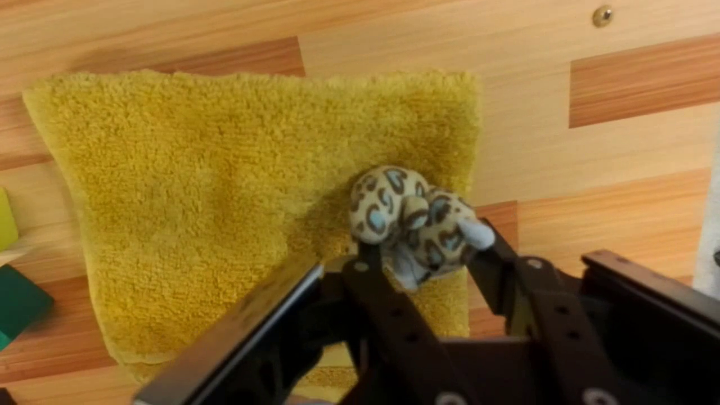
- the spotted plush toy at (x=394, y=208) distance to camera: 0.154 metres.
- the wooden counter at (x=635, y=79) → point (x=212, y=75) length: 0.174 metres.
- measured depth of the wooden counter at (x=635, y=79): 0.168 metres.
